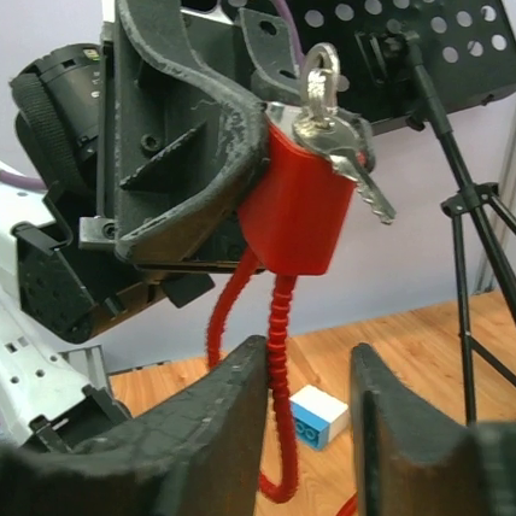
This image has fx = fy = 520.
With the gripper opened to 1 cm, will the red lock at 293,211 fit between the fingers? No.
